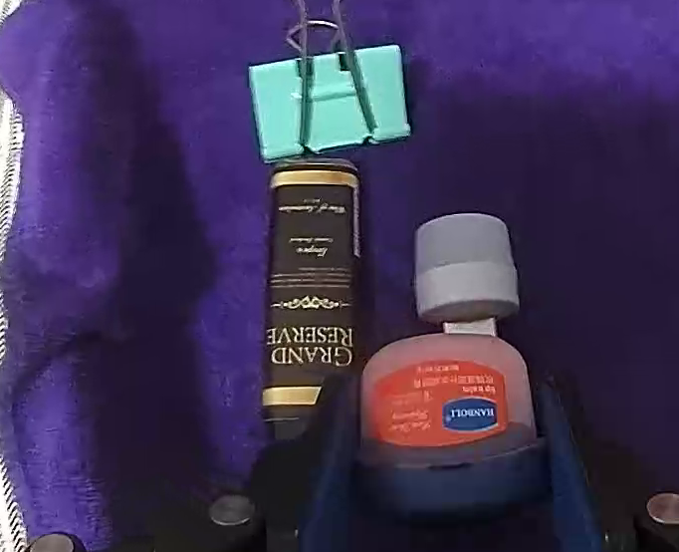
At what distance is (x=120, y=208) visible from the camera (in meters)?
0.139

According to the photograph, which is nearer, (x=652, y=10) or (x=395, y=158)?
(x=395, y=158)

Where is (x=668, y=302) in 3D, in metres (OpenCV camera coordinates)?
(0.088, 0.008, 0.148)

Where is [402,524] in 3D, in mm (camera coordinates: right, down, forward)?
(10, 46, 107)

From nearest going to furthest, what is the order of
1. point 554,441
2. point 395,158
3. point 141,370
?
point 554,441 < point 141,370 < point 395,158

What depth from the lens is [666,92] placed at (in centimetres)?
17.7

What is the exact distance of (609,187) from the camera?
16.3 cm

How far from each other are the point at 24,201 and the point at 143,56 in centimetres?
6.3

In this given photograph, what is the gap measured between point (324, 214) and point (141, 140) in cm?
5.7

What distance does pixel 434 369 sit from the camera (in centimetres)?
11.2

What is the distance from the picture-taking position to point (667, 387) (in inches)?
5.49

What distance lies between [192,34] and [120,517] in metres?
0.141

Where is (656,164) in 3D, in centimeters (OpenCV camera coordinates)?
(9.5, -3.3, 16.5)

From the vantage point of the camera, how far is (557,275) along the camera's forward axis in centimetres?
15.3

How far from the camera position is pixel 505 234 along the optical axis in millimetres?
136

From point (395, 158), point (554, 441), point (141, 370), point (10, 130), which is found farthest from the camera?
point (10, 130)

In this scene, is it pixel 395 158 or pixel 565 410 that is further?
pixel 395 158

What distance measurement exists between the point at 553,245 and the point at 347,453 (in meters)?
0.085

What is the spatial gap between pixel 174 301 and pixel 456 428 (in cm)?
7.7

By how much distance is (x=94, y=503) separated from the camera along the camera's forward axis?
10.5 centimetres

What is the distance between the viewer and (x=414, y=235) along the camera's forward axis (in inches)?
5.68

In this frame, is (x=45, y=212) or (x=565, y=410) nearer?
(x=565, y=410)

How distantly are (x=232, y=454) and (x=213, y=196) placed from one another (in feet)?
0.228
